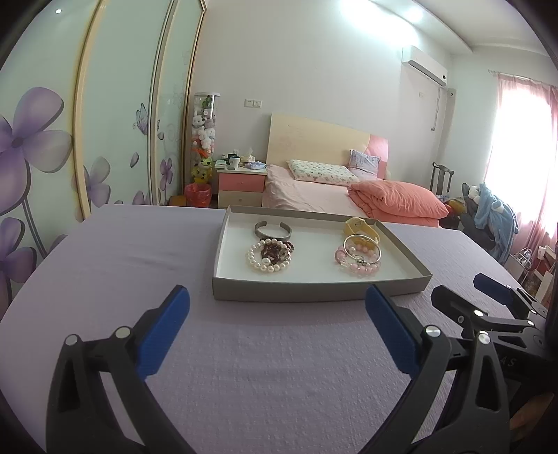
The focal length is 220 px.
- What's the depth of the lavender cloth at (x=243, y=367) in this frame, in m?
- Approximately 0.17 m.
- Is the tray at (x=314, y=289) in excess of 0.1 m from the lens? (Y/N)
- Y.
- Tell me how far into the scene pixel (x=242, y=274) sits, measured from the camera. In m, please.
- Approximately 0.28 m.
- Say the depth of pixel (x=295, y=143). In m, please.
- Approximately 2.12 m.
- Is pixel (x=444, y=203) set back farther from the camera than pixel (x=294, y=368)? (Y/N)
- Y.
- Does pixel (x=355, y=148) appear deeper in the image than pixel (x=272, y=62)? (Y/N)
- Y.
